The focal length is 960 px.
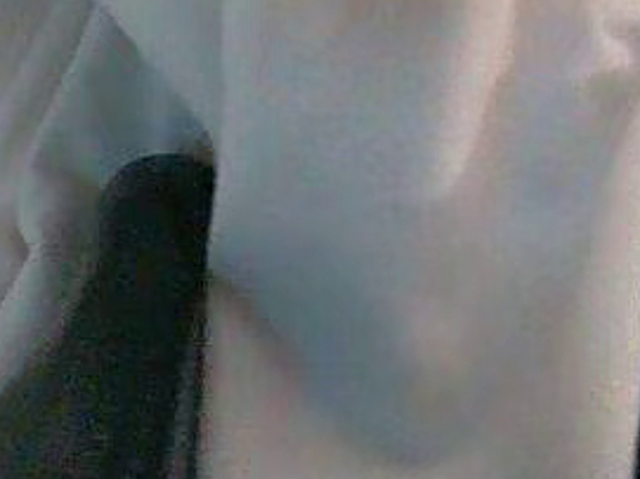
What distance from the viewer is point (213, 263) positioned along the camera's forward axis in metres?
0.074

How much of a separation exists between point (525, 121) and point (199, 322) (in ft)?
0.088

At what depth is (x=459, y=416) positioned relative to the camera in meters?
0.066

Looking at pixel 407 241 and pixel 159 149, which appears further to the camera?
pixel 159 149

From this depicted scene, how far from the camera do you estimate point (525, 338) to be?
0.064 m

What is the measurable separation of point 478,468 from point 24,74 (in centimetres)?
6.3

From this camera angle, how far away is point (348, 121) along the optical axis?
63mm

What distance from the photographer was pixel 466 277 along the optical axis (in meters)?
0.065

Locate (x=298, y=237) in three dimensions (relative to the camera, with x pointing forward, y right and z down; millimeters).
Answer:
(68, -2, 0)

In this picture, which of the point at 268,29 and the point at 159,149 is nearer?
the point at 268,29

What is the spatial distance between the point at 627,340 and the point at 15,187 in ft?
0.212

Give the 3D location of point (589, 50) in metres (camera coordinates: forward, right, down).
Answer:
(0.064, 0.018, -0.013)

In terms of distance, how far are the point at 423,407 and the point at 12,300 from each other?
0.044 m

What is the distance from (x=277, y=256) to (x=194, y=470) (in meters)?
0.016

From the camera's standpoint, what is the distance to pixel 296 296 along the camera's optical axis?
70mm

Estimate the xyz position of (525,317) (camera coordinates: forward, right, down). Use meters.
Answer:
(0.064, 0.013, 0.005)

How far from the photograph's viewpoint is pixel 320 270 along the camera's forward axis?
6.8 cm

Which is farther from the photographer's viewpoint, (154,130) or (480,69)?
(154,130)

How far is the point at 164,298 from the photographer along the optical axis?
0.067 metres

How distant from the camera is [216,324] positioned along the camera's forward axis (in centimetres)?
7.2
